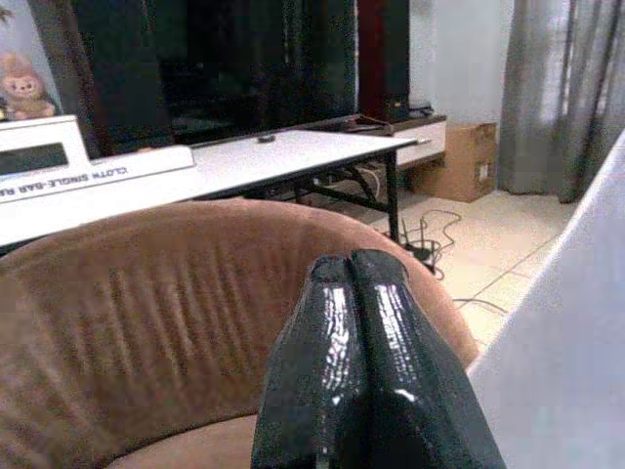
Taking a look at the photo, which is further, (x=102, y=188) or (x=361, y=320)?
(x=102, y=188)

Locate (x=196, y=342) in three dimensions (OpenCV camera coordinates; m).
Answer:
(-0.201, 0.185, 0.681)

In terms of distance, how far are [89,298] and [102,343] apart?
75mm

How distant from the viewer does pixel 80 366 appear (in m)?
0.62

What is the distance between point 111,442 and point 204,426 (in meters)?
0.15

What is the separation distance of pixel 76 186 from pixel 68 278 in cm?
52.0

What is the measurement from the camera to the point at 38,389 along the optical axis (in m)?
0.59

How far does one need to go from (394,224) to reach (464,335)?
82.0 centimetres

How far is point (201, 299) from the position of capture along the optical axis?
68.7 cm

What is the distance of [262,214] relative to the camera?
740 millimetres

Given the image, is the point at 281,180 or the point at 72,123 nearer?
the point at 281,180

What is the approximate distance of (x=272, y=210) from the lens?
29.58 inches

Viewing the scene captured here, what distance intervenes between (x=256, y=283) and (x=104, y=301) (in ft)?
0.81

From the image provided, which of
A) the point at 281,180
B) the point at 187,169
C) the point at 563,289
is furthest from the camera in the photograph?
the point at 187,169

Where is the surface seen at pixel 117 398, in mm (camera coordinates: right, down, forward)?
(-320, 266, 645)

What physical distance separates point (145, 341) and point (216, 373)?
0.432 ft

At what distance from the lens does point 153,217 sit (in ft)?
2.39

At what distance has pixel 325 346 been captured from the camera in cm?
6.6

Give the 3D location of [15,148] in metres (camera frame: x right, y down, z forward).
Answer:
(-0.947, -0.274, 1.257)

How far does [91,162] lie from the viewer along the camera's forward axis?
1119mm

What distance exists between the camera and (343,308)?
0.07m

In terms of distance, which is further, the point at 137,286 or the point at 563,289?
the point at 137,286

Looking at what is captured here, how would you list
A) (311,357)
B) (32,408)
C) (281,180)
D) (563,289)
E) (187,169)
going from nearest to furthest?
(311,357)
(563,289)
(32,408)
(281,180)
(187,169)
